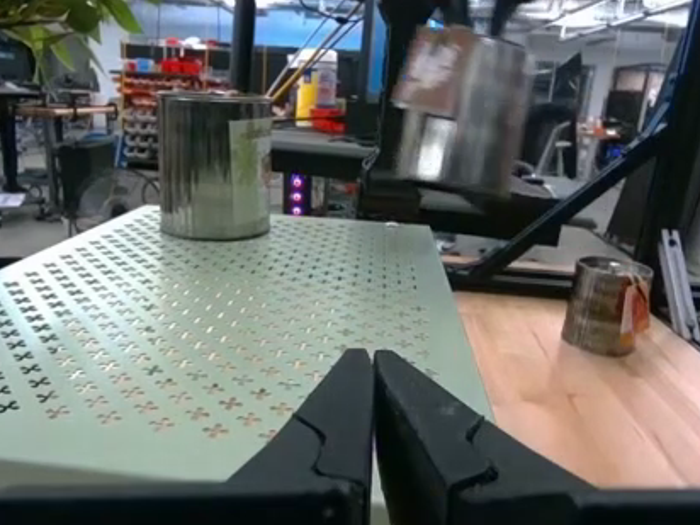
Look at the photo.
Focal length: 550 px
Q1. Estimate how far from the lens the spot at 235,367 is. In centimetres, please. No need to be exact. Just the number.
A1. 20

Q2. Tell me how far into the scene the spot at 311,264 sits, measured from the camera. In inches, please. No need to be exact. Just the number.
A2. 12

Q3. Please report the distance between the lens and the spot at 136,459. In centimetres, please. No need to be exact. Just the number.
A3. 14

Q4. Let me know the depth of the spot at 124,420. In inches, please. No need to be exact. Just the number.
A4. 6

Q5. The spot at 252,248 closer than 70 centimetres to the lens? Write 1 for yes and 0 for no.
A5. 1

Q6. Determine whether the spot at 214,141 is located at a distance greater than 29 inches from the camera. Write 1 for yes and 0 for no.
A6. 0

